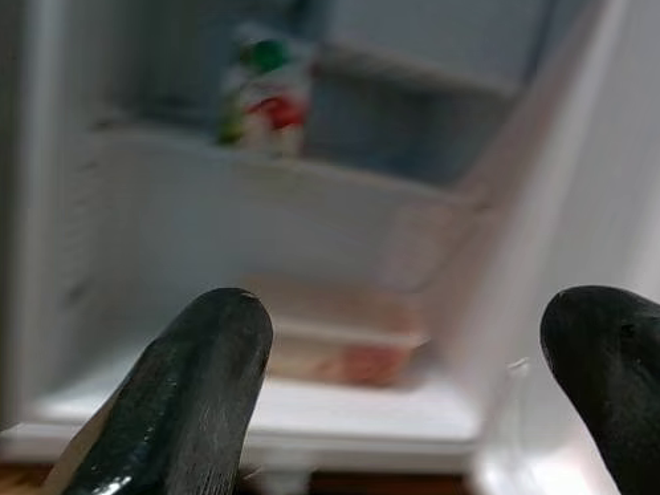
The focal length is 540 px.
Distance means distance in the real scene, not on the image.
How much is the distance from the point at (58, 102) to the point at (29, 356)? 0.166 metres
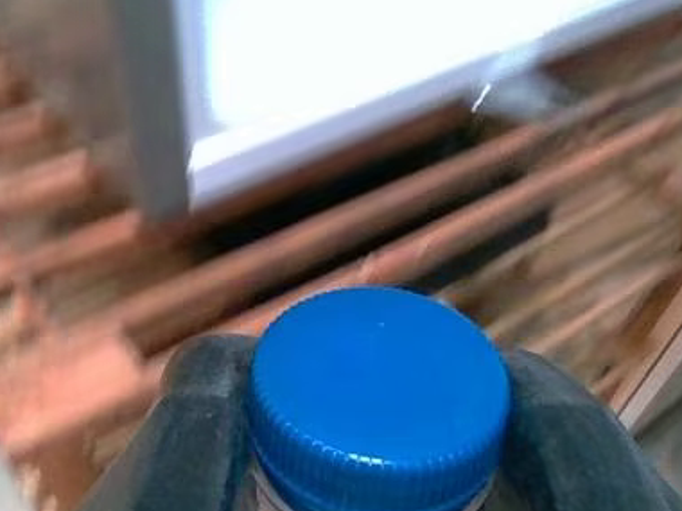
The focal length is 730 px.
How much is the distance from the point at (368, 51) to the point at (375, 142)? 0.041 metres
